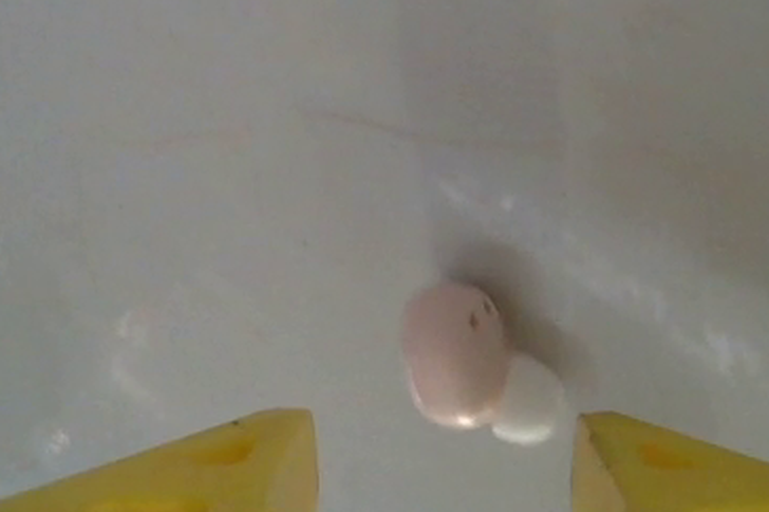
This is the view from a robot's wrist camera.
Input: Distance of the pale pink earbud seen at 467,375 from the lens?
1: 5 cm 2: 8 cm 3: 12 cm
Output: 3
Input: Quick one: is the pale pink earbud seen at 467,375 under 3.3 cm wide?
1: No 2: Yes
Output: 2
